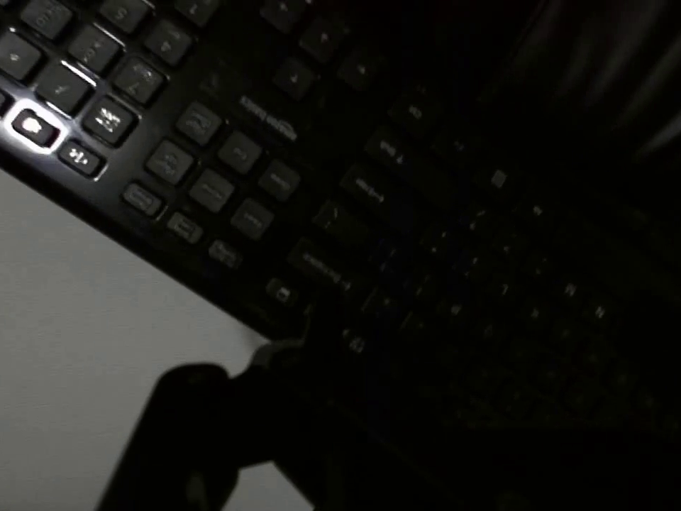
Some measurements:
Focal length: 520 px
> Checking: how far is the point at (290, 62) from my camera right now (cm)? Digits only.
20.8
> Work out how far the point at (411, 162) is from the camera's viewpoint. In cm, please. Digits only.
22.0
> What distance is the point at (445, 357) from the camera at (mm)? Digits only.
231
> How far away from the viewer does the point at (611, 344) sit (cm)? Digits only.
24.2
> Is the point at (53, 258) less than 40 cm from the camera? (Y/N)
Y
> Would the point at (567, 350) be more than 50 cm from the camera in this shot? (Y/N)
N
